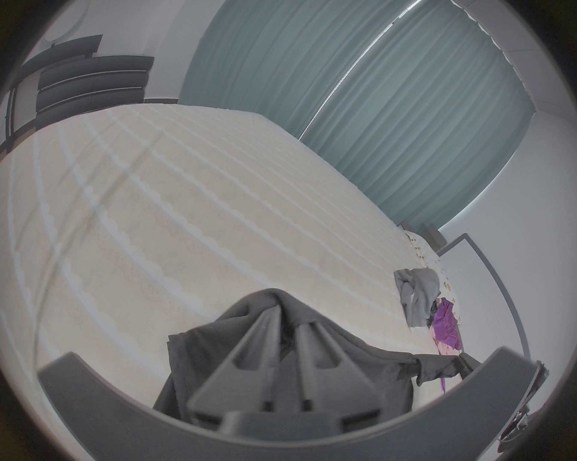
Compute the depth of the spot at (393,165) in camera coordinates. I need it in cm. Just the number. 116
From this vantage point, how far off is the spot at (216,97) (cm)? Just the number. 125
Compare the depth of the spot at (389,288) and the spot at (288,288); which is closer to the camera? spot at (288,288)
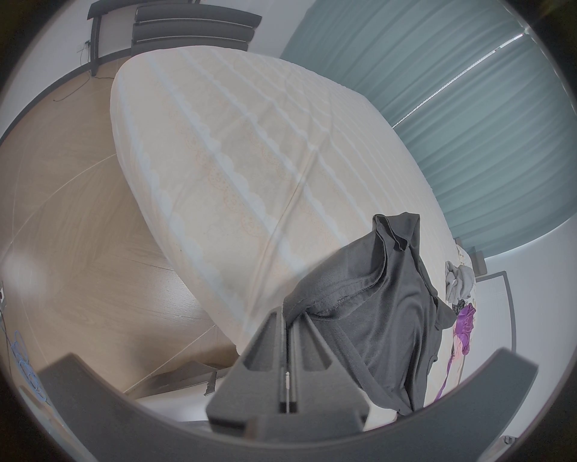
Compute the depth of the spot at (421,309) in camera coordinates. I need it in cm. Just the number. 25
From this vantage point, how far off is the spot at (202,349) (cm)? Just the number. 38
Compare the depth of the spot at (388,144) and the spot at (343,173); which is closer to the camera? spot at (343,173)
